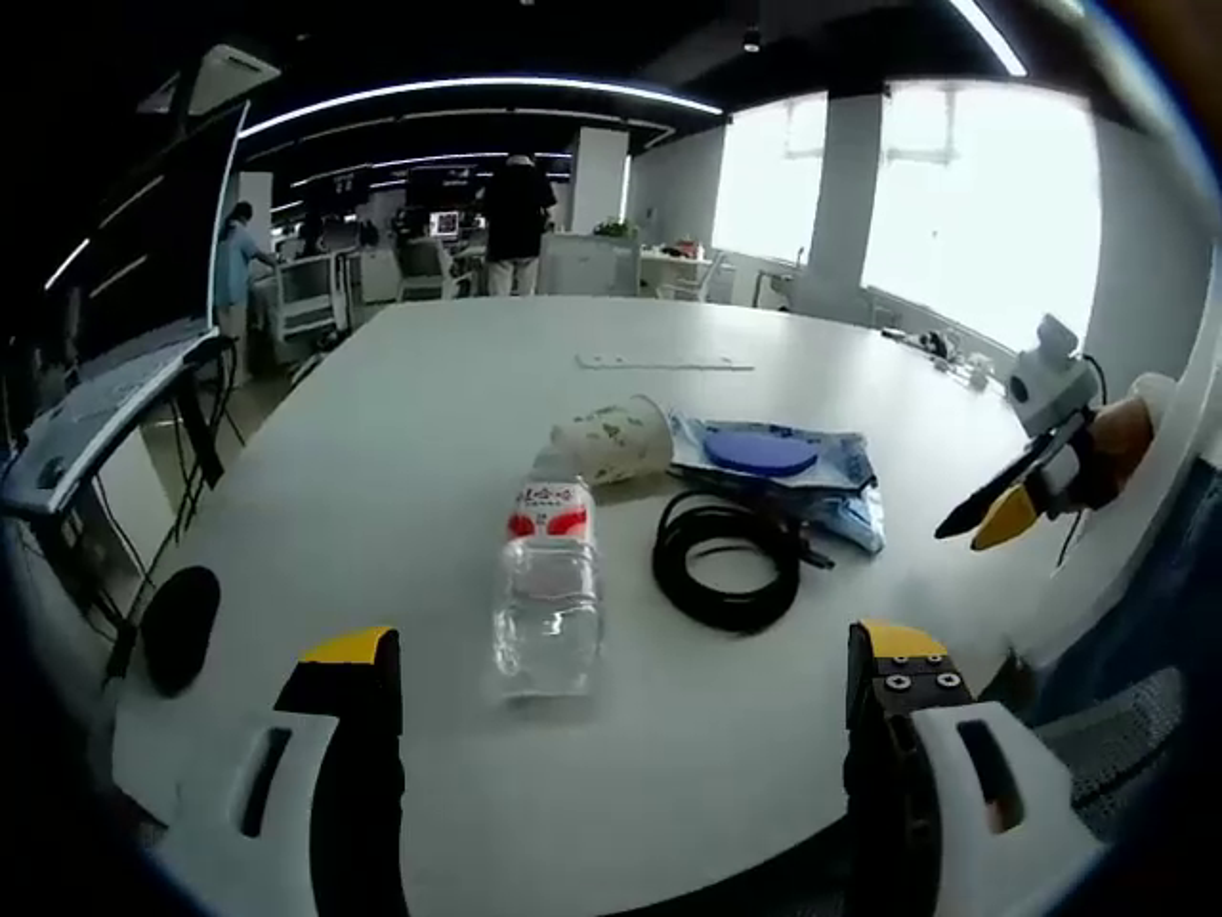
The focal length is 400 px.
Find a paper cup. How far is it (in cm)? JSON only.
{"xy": [613, 444], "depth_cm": 30.1}
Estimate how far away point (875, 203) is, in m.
2.06
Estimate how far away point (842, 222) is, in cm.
240.4
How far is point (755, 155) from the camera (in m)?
3.20
